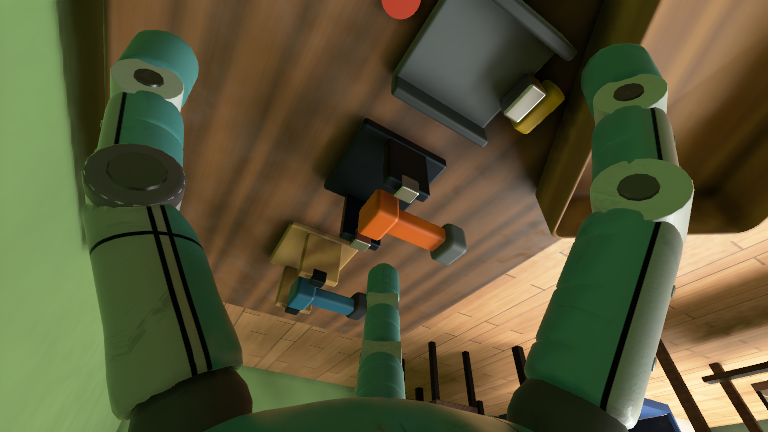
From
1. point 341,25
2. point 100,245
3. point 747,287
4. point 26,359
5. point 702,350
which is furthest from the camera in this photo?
point 702,350

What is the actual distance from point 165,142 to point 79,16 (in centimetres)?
43.8

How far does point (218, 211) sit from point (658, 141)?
49.8 centimetres

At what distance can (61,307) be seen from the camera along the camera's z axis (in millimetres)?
612

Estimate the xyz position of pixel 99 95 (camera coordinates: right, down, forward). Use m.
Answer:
(-0.380, -0.161, 0.447)

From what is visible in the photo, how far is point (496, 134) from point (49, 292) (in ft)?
2.363

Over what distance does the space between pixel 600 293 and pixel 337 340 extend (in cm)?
294.9

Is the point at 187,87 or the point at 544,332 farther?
the point at 187,87

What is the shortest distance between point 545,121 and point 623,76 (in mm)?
309

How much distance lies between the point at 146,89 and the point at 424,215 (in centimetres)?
41.0

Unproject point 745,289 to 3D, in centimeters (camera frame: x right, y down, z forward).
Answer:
(222.3, 45.2, 205.6)

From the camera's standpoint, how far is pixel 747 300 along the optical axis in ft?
7.058

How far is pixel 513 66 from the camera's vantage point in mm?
300

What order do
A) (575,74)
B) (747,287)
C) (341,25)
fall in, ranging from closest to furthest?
(341,25) < (575,74) < (747,287)

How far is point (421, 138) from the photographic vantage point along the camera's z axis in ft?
1.229

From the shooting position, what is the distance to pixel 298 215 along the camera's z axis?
0.474m

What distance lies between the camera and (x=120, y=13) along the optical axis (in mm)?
289

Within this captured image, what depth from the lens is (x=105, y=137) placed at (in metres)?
0.064

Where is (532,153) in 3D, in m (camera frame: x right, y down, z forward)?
(0.171, -0.072, 0.386)

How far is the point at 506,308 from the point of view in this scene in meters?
2.309

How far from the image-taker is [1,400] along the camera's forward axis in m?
0.535

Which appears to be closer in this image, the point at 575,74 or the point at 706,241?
the point at 575,74
